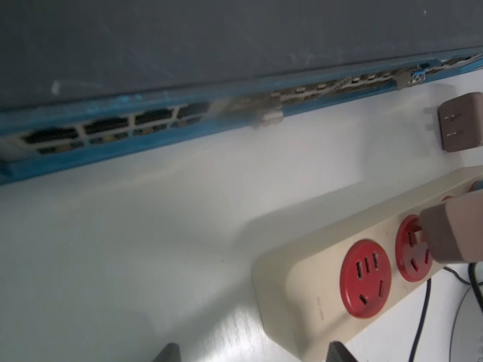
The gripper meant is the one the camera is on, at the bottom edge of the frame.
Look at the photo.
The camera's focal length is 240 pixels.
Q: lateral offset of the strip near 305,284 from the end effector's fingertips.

Right by 2.3 cm

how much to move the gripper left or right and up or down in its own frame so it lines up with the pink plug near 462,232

Right by 9.6 cm, up by 3.1 cm

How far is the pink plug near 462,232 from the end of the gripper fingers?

10.6 cm

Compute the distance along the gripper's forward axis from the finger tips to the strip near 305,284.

1.9 cm

